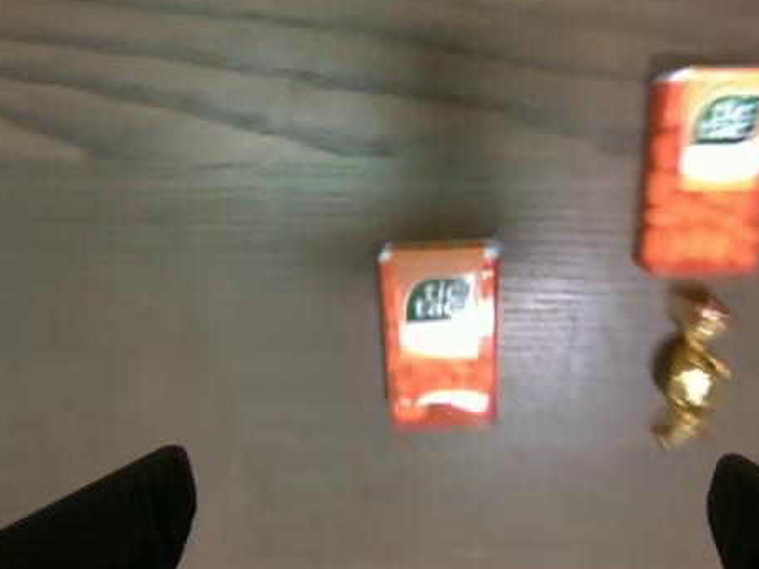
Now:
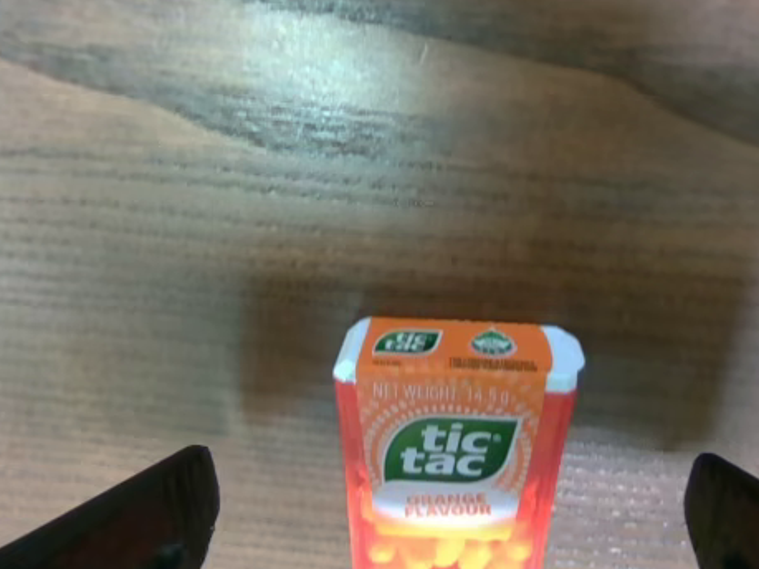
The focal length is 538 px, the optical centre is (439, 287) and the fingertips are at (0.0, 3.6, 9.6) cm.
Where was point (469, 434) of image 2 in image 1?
[448, 288]
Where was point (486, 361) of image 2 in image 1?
[453, 248]
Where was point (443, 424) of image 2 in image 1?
[435, 282]
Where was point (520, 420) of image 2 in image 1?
[473, 275]
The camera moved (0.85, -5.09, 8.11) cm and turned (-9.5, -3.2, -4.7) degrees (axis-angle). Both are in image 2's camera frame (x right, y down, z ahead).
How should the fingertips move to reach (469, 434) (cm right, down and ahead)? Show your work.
Match in image 1: (448, 288)
Lens distortion: small
With the camera's turn undone = (448, 288) rotated by (9.5, 3.2, 4.7) degrees = (482, 200)
Disparity in y = 200 - 434 = -234 px
Pixels from centre = 200 - 287 = -87 px
Depth = (focal length * move down - pixels from centre * move ahead) / disparity = (538 * (-5.09) - (-87) * 8.11) / (-234) = (-2738.42 - (-705.57)) / (-234) = -2032.85 / (-234) = 8.7 cm
Right of the camera = (x - centre x) * depth / focal length = (469 - 439) * 8.7 / 538 = 0.5 cm
Down from the camera = (y - centre y) * depth / focal length = (434 - 287) * 8.7 / 538 = 2.4 cm
From the fingertips = (right, down, depth) - fingertips = (0.5, 2.4, 8.7) - (0.0, 3.6, 9.6) = (0.5, -1.2, -0.9) cm
Between the fingers? maybe
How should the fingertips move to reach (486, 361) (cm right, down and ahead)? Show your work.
Match in image 1: (453, 248)
Lens distortion: small
With the camera's turn undone = (453, 248) rotated by (9.5, 3.2, 4.7) degrees = (491, 159)
Disparity in y = 159 - 361 = -202 px
Pixels from centre = 159 - 287 = -128 px
Depth = (focal length * move down - pixels from centre * move ahead) / disparity = (538 * (-5.09) - (-128) * 8.11) / (-202) = (-2738.42 - (-1038.08)) / (-202) = -1700.34 / (-202) = 8.4 cm
Right of the camera = (x - centre x) * depth / focal length = (486 - 439) * 8.4 / 538 = 0.7 cm
Down from the camera = (y - centre y) * depth / focal length = (361 - 287) * 8.4 / 538 = 1.2 cm
From the fingertips = (right, down, depth) - fingertips = (0.7, 1.2, 8.4) - (0.0, 3.6, 9.6) = (0.7, -2.4, -1.2) cm
Between the fingers? no
